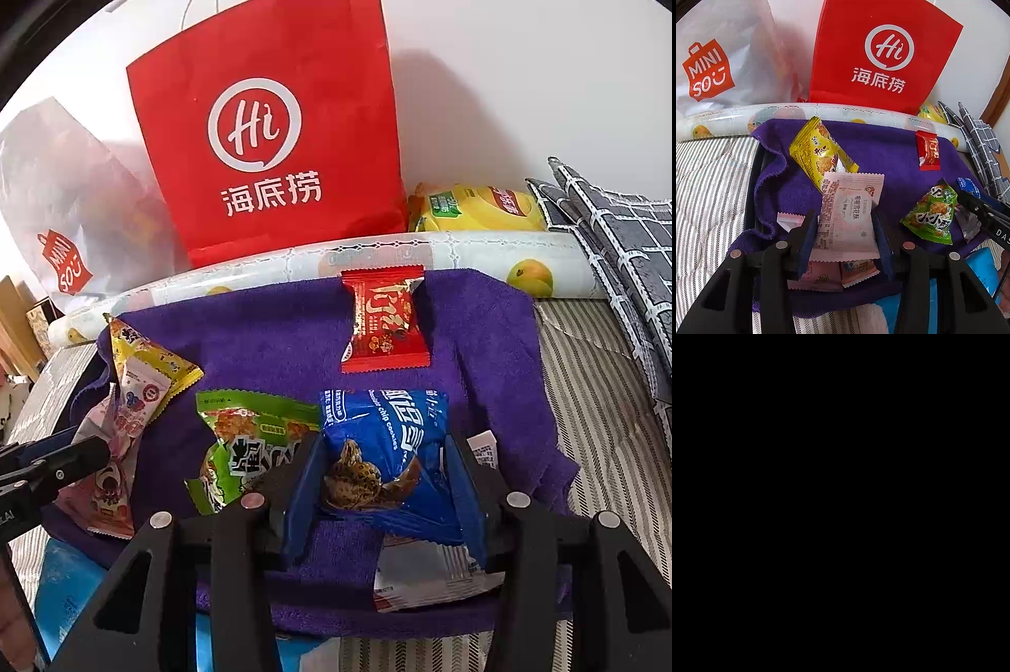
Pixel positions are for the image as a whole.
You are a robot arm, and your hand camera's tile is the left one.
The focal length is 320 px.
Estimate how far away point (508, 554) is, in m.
0.061
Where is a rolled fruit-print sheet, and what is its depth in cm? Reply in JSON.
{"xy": [492, 253], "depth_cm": 21.9}
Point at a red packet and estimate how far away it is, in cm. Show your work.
Location: (386, 325)
Edges: (378, 268), (386, 369)
Size in the image = sqrt((386 - 378)^2 + (369 - 268)^2) = 101 px
Actual size ≈ 6.8 cm
Distance from the camera = focal length * actual size / size in the image = 320 * 6.8 / 101 = 21.5 cm
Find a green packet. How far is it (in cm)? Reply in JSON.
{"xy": [248, 439], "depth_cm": 11.8}
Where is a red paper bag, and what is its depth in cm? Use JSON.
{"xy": [269, 128], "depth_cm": 18.8}
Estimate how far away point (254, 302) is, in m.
0.226
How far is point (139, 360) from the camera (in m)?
0.178
